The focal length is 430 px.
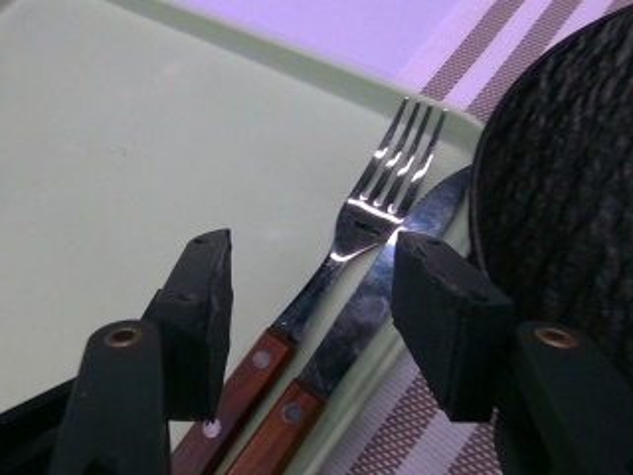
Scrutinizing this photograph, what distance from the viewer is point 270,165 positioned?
19.3 cm

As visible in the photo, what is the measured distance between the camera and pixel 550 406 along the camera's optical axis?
0.188 ft

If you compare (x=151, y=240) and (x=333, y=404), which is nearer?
(x=333, y=404)

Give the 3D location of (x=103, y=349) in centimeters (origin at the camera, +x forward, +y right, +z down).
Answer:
(6.1, -3.2, 1.7)

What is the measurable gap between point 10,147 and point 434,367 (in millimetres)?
258

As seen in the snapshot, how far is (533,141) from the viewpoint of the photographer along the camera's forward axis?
16.0cm

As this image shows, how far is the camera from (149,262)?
182 millimetres

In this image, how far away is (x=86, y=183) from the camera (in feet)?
0.683

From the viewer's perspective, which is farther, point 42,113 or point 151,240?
point 42,113

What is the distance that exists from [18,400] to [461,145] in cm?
20.6

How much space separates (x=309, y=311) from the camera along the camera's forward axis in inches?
6.18

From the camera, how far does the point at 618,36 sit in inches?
6.79

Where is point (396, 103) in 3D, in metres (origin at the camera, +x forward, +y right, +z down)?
(0.188, 0.034, -0.057)

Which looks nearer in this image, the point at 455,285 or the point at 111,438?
the point at 111,438

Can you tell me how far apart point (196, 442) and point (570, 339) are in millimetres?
112

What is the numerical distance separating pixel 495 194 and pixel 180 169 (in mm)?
136

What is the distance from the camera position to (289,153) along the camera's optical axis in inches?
7.66

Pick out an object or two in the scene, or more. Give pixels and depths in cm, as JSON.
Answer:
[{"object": "brown wooden handle", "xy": [252, 384], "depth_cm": 14.0}, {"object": "matching riveted wooden handle", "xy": [287, 424], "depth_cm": 13.3}]
